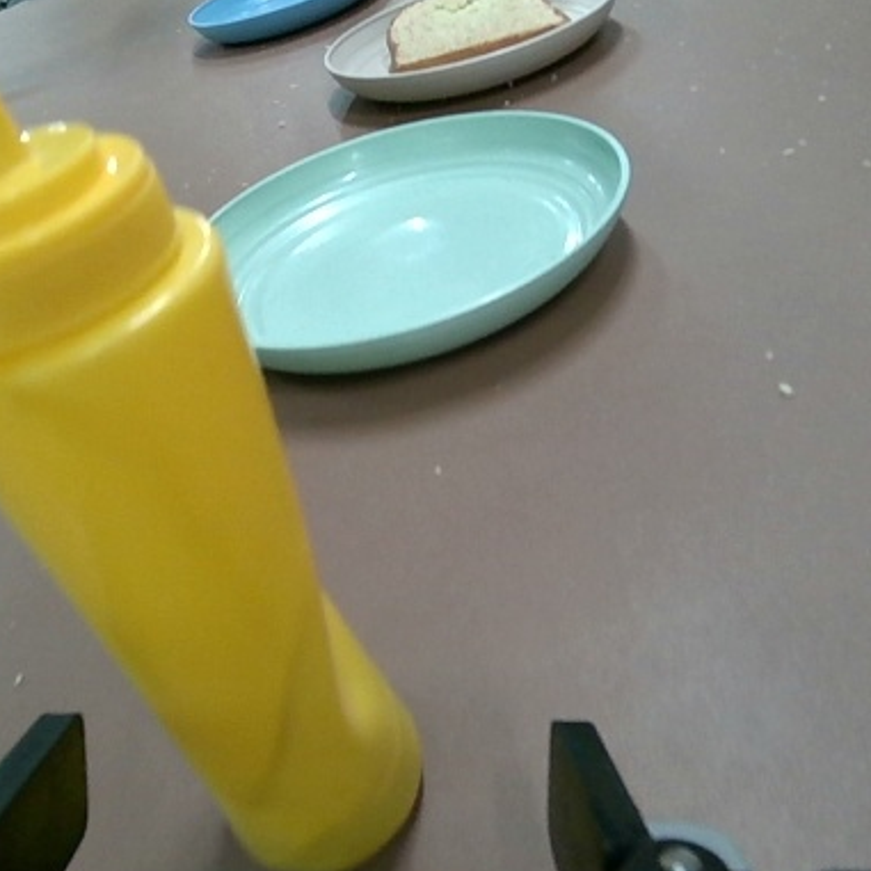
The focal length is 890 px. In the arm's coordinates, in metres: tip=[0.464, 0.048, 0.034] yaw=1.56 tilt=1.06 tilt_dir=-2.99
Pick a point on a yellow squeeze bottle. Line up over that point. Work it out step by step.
Yellow squeeze bottle: at (40, 266)
Where the gripper would land: (324, 746)
Gap right in the image: about 0.001 m
Gap up in the image: about -0.004 m
Image right, in the arm's axes = (cos(yaw), sin(yaw)) = (cos(1.56), sin(1.56)) = (0.011, 1.000)
Image up, in the arm's axes = (-sin(yaw), cos(yaw)) = (-1.000, 0.011)
Move = gap right * image right + gap up * image up = 0.001 * (0.011, 1.000) + (-0.004) * (-1.000, 0.011) = (0.004, 0.001) m
Target = tip + move = (0.464, 0.048) + (0.004, 0.001) = (0.468, 0.049) m
Distance to move = sqrt(0.004^2 + 0.001^2) = 0.004 m
Lined up before the move (within 0.02 m)? 0.004 < 0.02, so yes
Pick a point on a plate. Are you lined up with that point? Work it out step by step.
Plate: at (419, 236)
Where the gripper would land: (324, 746)
Gap right in the image: about 0.022 m
Gap up in the image: about 0.273 m
Image right, in the arm's axes = (cos(yaw), sin(yaw)) = (cos(1.56), sin(1.56)) = (0.011, 1.000)
Image up, in the arm's axes = (-sin(yaw), cos(yaw)) = (-1.000, 0.011)
Move = gap right * image right + gap up * image up = 0.022 * (0.011, 1.000) + 0.273 * (-1.000, 0.011) = (-0.273, 0.025) m
Target = tip + move = (0.464, 0.048) + (-0.273, 0.025) = (0.191, 0.073) m
Distance to move = sqrt((-0.273)^2 + 0.025^2) = 0.274 m
Lined up (within 0.02 m)? 0.274 >= 0.02, so no
